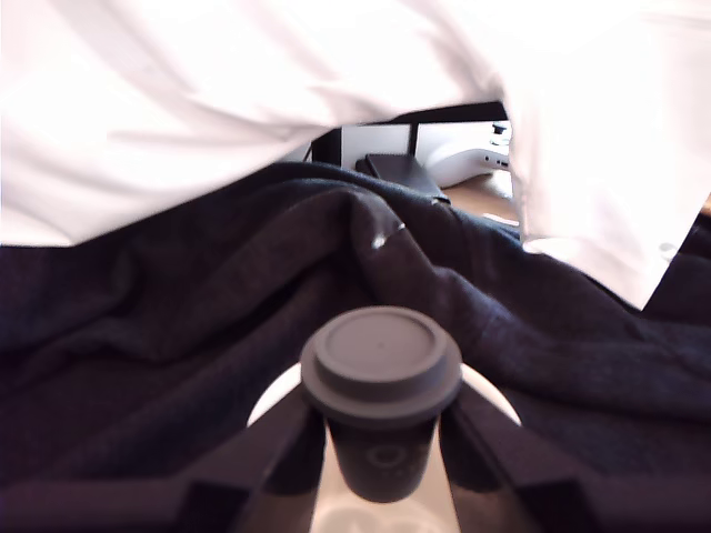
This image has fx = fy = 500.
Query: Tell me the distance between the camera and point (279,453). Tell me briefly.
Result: 8.9 cm or so.
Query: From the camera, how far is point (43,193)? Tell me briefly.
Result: Maybe 27.7 cm.
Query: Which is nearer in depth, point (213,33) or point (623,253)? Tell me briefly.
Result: Going with point (213,33).
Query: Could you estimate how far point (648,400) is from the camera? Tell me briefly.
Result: About 26.0 cm.
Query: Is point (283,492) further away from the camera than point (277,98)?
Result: No.
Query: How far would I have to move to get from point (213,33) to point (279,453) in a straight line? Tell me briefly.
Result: Approximately 21.6 cm.
